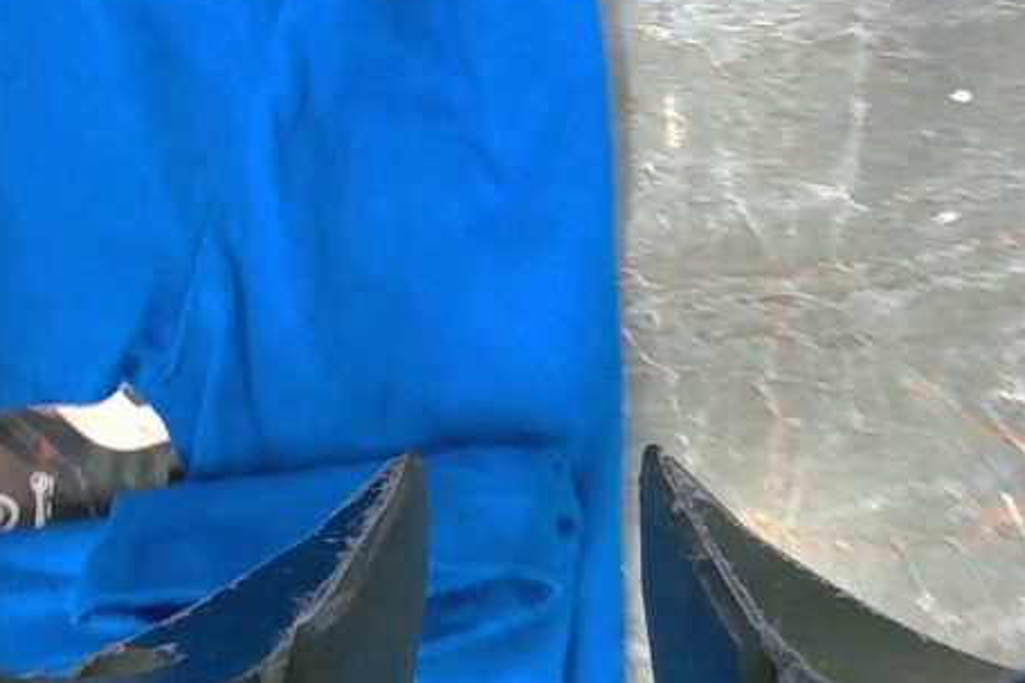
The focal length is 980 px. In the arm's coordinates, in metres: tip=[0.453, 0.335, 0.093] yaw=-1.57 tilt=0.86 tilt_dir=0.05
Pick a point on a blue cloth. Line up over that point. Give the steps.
Blue cloth: pixel (88, 106)
Spot straight below the gripper: (554, 431)
Error right in the picture ≈ -0.106 m
Error up in the picture ≈ 0.074 m
Picture right, in the arm's axes = (cos(yaw), sin(yaw)) = (cos(-1.57), sin(-1.57)) = (0.001, -1.000)
Picture up, in the arm's axes = (-sin(yaw), cos(yaw)) = (1.000, 0.001)
Move = error right · picture right + error up · picture up = -0.106 · (0.001, -1.000) + 0.074 · (1.000, 0.001) = (0.074, 0.106) m
Target = tip + move = (0.453, 0.335) + (0.074, 0.106) = (0.527, 0.441) m
Distance to move = √(0.074² + 0.106²) = 0.129 m
Lined up already (within 0.02 m)? 0.129 ≥ 0.02, so no
